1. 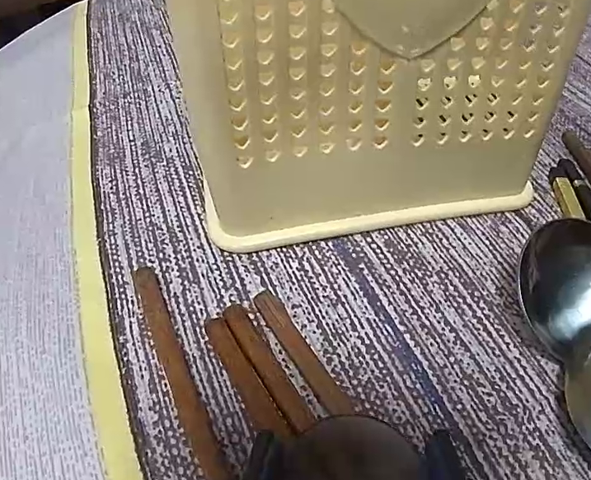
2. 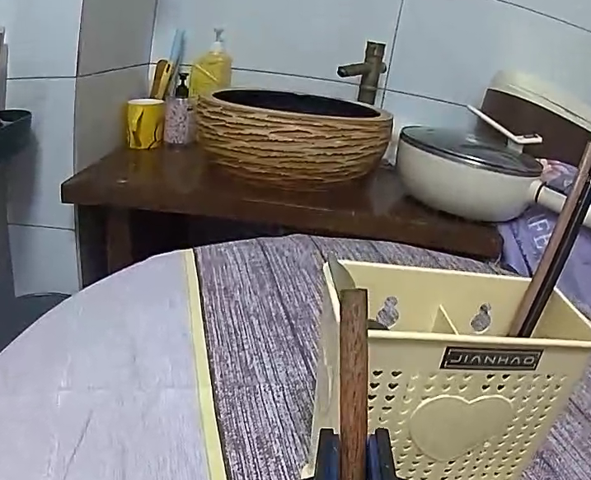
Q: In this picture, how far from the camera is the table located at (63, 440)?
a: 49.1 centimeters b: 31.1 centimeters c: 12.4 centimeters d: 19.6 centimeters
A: b
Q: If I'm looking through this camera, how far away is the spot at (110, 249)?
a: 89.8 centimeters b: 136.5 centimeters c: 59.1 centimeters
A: a
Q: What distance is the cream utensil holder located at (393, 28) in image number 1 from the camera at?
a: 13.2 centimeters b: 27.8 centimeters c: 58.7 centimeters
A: a
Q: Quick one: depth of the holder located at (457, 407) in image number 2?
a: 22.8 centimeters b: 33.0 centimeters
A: a
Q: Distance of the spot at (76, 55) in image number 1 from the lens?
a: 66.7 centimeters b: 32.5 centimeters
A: b
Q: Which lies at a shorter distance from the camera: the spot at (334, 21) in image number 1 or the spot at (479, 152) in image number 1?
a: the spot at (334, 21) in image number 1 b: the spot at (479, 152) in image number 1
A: a
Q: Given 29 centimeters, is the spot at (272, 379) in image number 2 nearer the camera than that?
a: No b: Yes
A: a
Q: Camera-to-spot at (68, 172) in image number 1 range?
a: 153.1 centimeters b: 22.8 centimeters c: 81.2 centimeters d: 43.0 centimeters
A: b
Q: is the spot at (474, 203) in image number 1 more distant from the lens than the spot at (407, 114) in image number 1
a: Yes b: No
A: a
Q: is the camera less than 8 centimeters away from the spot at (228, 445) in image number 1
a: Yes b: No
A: b
